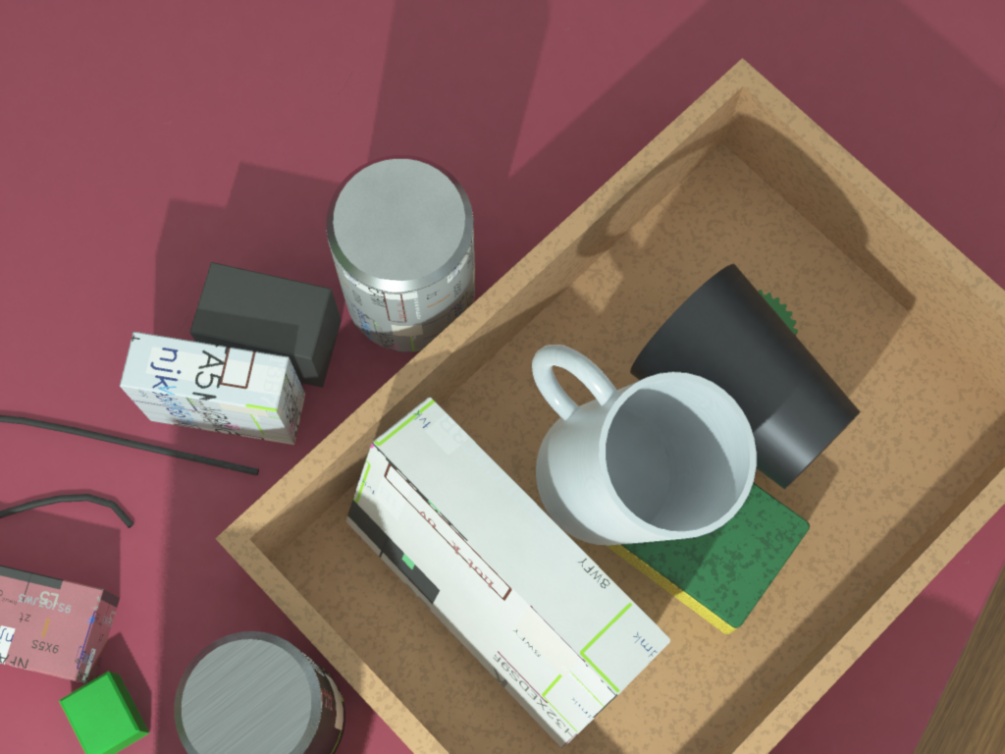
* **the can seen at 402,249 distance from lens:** 0.72 meters
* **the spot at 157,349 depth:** 0.74 meters
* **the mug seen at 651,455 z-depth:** 0.76 meters
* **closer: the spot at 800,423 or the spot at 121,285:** the spot at 800,423
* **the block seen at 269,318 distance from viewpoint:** 0.77 meters
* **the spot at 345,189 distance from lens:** 0.73 meters
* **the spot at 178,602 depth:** 0.78 meters
